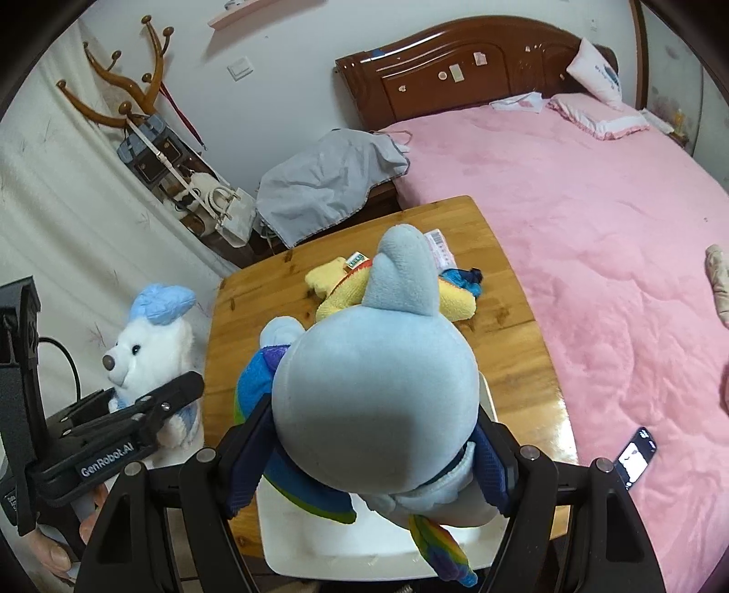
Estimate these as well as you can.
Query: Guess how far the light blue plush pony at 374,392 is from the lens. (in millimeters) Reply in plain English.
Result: Around 84 millimeters.
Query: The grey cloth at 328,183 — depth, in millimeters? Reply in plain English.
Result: Its depth is about 888 millimeters.
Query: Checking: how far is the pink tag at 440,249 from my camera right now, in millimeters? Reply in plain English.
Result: It's about 458 millimeters away.
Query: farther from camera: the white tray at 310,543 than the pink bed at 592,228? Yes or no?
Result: No.
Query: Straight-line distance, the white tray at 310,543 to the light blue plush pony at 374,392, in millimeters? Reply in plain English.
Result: They're about 401 millimeters apart.
